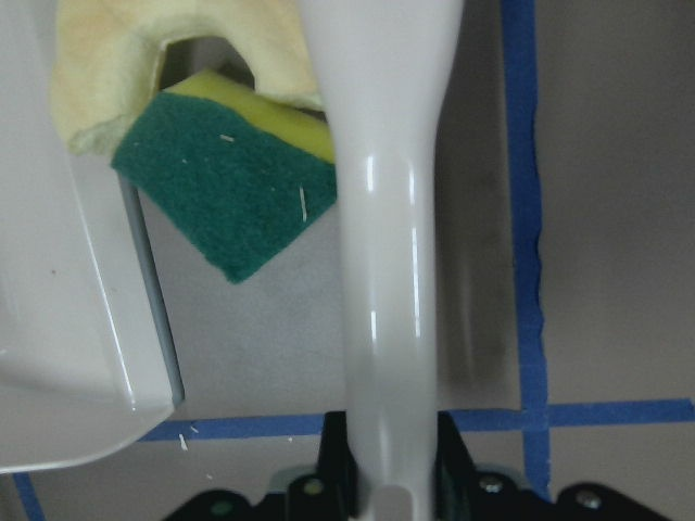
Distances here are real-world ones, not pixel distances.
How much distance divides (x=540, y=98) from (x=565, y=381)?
101mm

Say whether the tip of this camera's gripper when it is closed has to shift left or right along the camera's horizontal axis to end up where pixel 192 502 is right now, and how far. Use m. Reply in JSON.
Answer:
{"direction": "left", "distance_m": 0.045}

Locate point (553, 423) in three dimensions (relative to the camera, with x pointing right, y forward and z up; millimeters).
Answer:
(77, 190, -61)

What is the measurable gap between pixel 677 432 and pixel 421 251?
138mm

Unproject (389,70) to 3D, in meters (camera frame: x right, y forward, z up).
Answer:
(0.009, 0.111, 0.042)

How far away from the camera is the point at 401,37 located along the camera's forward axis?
0.110 metres

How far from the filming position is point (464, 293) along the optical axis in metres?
0.180

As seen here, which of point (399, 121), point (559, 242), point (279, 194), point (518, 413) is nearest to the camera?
point (399, 121)

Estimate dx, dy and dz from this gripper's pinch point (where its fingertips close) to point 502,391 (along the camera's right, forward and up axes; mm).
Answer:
(45, 29, 9)

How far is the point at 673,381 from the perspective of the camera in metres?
0.178

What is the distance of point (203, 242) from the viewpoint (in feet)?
0.504

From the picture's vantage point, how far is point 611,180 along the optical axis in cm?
16.2

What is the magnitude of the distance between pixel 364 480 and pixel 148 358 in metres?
0.116

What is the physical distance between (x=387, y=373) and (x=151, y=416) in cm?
13.1

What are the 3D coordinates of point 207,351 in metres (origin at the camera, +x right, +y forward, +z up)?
(-0.057, 0.205, -0.036)

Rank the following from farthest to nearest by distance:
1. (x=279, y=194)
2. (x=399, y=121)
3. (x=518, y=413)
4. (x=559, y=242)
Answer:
(x=518, y=413)
(x=559, y=242)
(x=279, y=194)
(x=399, y=121)

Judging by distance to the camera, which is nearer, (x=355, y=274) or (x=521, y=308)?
(x=355, y=274)

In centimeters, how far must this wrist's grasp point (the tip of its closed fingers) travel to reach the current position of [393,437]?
3.8

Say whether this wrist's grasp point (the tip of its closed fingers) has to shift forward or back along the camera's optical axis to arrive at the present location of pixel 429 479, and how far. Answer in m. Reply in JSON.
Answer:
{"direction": "back", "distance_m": 0.031}

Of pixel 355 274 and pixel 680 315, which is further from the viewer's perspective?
pixel 680 315

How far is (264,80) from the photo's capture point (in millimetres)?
150

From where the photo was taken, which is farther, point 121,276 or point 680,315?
point 121,276

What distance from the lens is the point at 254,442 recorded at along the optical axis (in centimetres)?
21.5

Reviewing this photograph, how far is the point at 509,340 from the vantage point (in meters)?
0.183

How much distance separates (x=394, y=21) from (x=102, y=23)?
9.6 centimetres

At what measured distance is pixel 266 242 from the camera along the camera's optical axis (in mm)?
152
